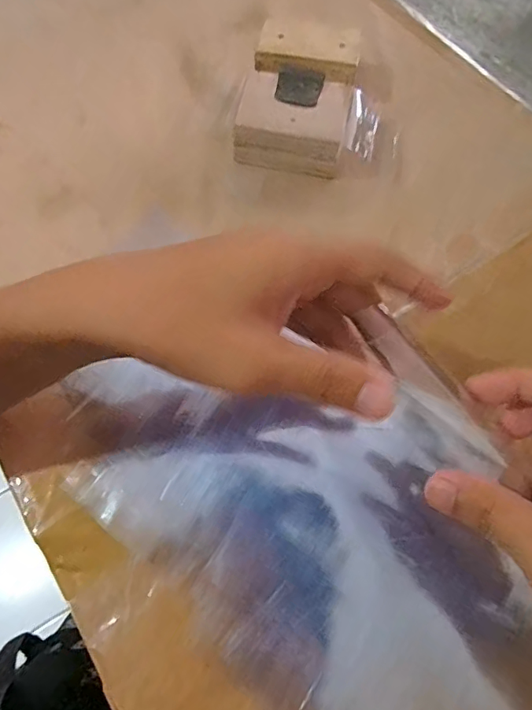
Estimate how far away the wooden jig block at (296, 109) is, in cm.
38.9
